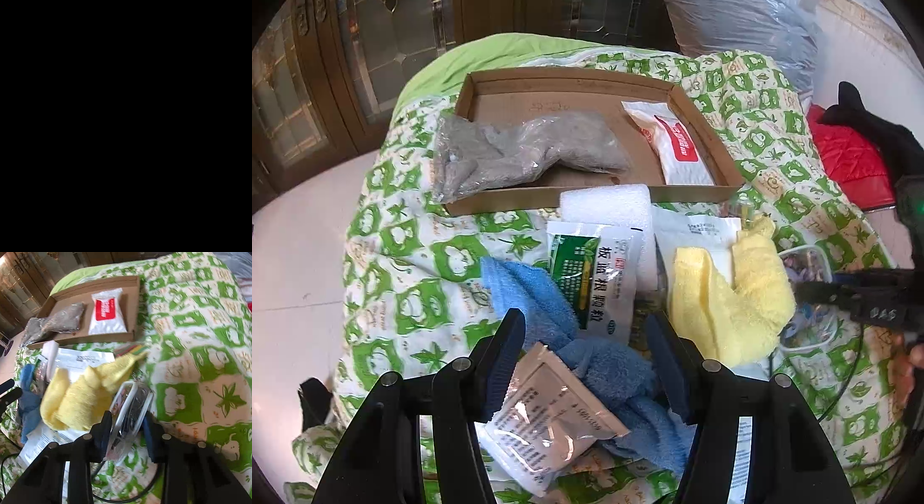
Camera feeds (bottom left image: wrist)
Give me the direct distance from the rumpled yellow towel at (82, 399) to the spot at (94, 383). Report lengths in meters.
0.024
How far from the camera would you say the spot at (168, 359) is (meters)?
0.130
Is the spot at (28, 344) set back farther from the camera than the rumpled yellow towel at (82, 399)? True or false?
True.
